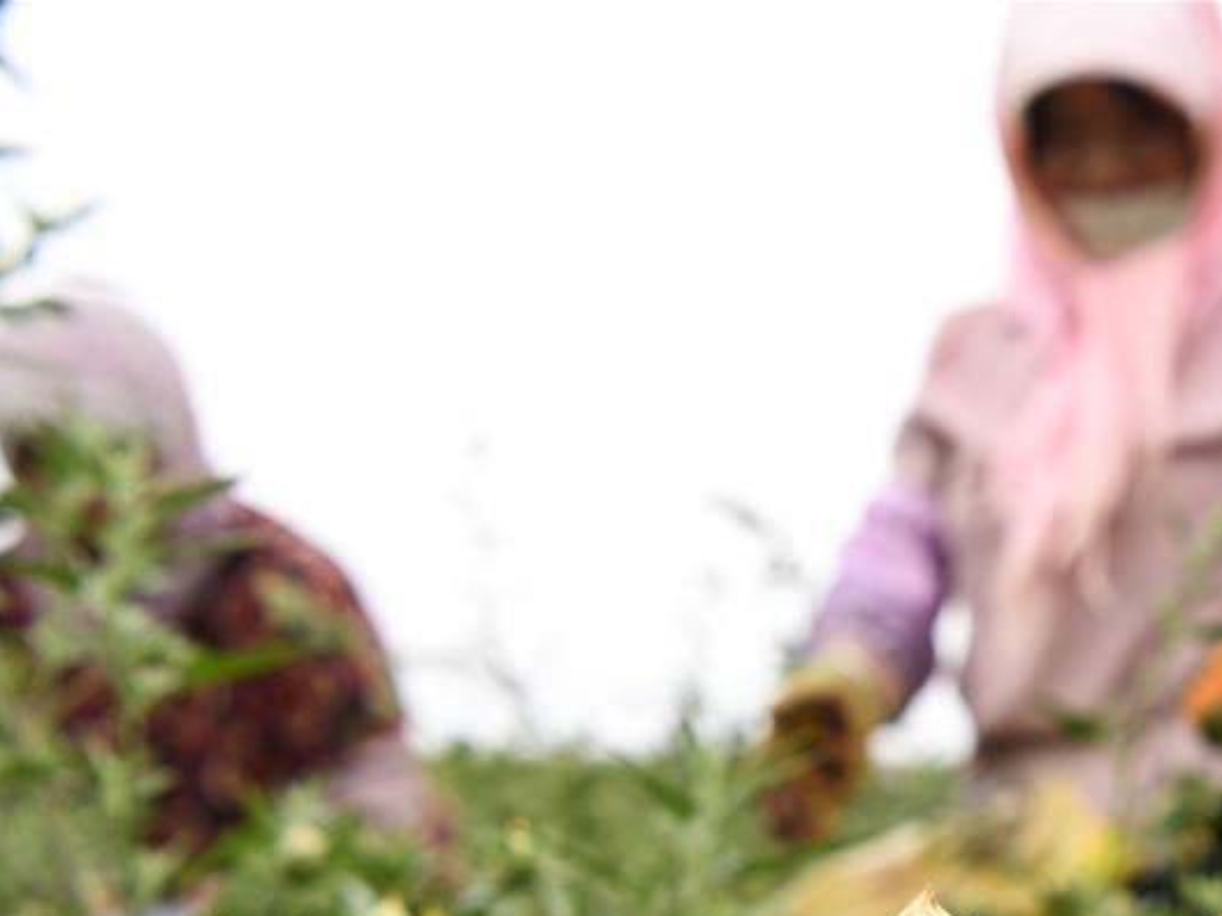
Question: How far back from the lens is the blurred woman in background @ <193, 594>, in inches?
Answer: That's 103.6 in.

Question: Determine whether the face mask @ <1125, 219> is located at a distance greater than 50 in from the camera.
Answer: Yep

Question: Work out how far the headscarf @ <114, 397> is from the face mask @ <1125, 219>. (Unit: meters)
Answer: approx 0.975 m

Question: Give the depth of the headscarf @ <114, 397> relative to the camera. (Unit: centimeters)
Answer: 253.5 cm, roughly.

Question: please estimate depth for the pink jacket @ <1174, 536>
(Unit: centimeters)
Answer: 243.1 cm.

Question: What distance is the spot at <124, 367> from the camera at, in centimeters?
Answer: Approximately 257.3 cm.

